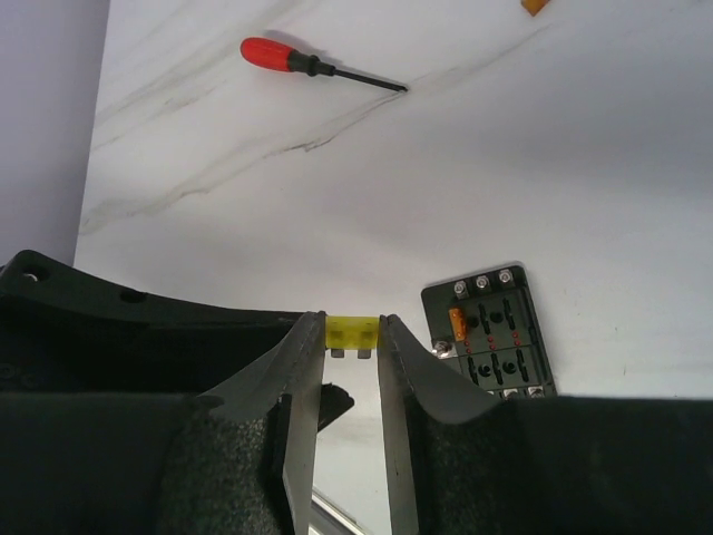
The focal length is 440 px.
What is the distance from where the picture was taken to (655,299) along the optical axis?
0.232 metres

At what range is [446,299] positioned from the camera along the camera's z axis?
29.5 cm

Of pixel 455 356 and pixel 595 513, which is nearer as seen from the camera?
pixel 595 513

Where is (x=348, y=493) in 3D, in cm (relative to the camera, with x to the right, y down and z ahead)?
(-1.0, 18.1, 35.3)

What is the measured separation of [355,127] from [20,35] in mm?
491

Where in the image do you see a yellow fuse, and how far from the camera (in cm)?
(351, 332), 14.9 cm

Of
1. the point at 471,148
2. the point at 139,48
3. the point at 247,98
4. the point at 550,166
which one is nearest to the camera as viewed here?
the point at 550,166

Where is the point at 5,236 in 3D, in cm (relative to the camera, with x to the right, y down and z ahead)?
(-48.6, -4.6, 59.3)

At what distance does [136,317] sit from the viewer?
0.524ft

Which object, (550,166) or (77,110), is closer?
(550,166)

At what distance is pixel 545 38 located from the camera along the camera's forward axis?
259 millimetres

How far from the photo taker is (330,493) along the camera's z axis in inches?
14.31

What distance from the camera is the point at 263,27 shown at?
0.391 meters

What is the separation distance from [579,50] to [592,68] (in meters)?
0.013

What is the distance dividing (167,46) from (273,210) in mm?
249

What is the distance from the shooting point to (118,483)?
0.096 ft

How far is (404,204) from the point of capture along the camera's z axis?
31.6cm

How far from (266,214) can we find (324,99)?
0.112 m
